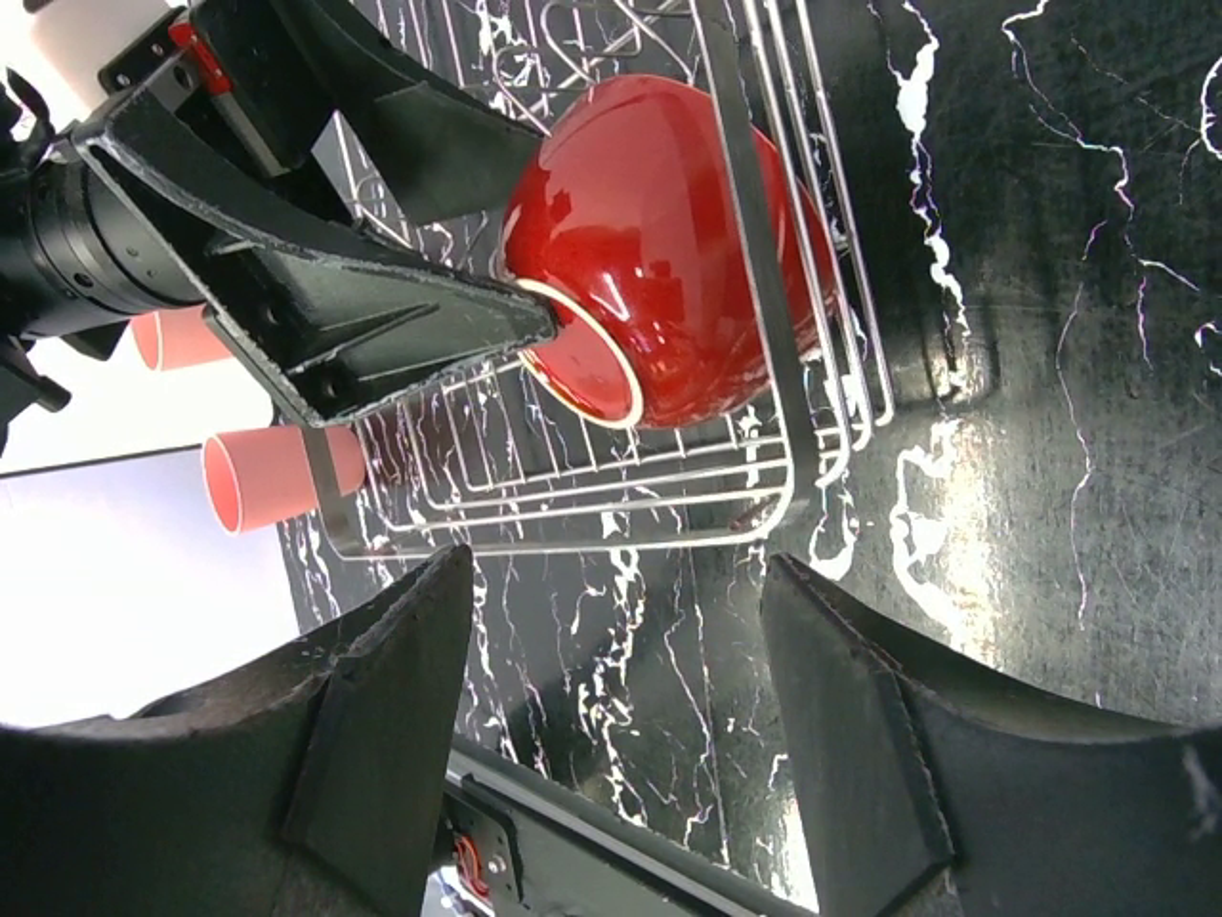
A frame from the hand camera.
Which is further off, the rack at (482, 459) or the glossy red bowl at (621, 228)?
It would be the rack.
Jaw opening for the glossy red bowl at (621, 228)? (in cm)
My estimate is 6.6 centimeters.
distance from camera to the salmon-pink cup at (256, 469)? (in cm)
Approximately 54.2 centimeters.
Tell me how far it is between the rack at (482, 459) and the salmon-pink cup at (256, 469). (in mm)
roughly 183 millimeters
